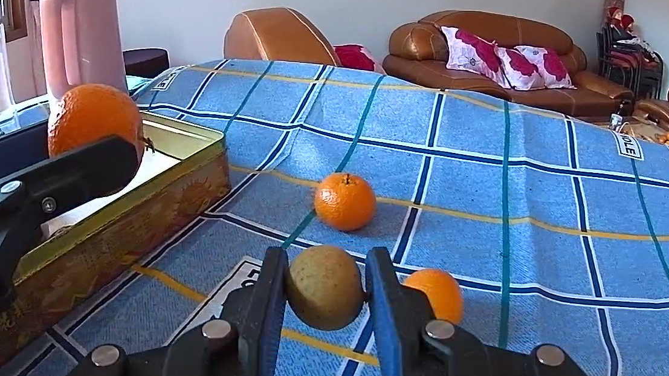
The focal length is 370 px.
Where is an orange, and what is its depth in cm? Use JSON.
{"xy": [344, 203], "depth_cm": 26.5}
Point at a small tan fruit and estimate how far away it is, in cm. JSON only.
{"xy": [324, 290], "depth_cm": 10.1}
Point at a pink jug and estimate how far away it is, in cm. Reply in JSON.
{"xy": [78, 6], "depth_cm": 38.9}
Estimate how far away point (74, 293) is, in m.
0.19
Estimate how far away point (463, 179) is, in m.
0.33
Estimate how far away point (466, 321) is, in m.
0.19
